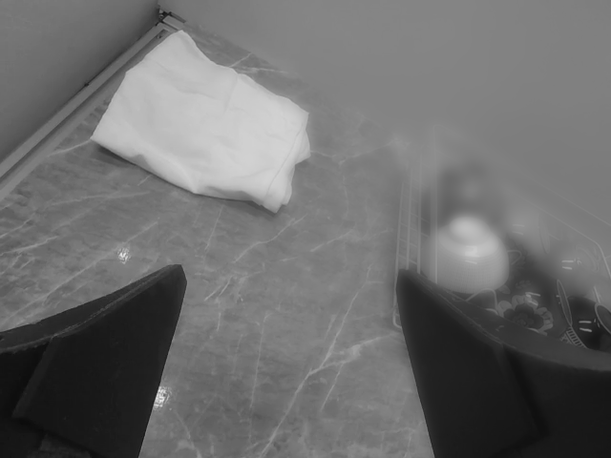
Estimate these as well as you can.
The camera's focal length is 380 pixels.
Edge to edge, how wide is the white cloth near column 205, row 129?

I'd say 226 millimetres.

